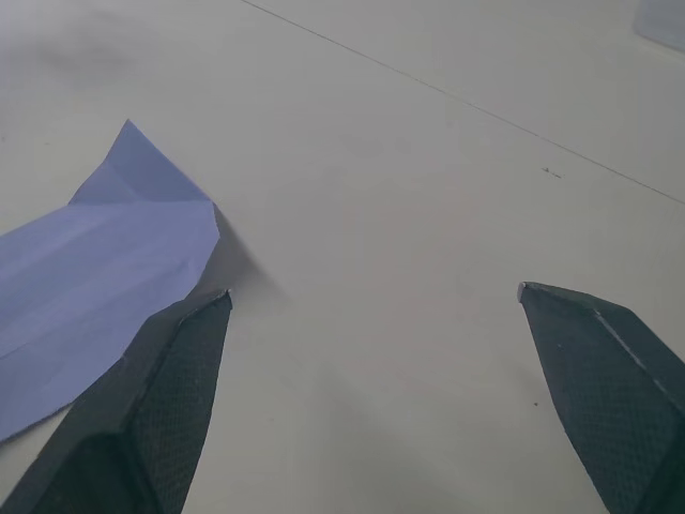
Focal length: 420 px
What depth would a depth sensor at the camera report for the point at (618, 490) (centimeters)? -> Approx. 6.6 centimeters.
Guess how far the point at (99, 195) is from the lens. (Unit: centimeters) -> Approx. 23.7 centimeters.
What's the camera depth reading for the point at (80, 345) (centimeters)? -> Approx. 18.7 centimeters.
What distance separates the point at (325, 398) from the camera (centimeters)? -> Approx. 14.0 centimeters.
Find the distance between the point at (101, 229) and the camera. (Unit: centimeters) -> Approx. 22.6 centimeters.
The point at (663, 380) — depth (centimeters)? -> Approx. 6.0 centimeters.
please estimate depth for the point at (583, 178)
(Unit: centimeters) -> Approx. 22.2 centimeters.
